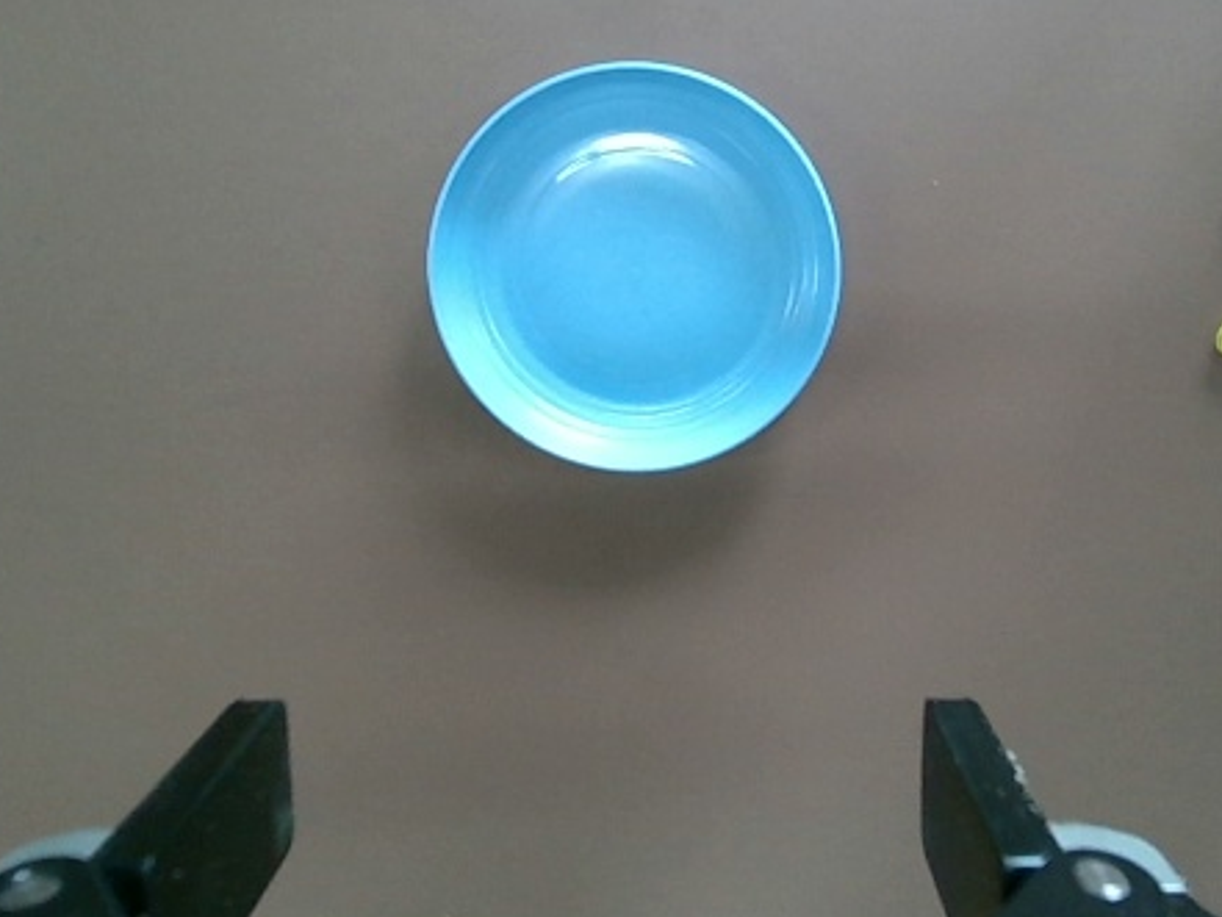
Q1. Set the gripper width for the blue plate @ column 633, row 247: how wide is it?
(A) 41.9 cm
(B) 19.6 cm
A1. B

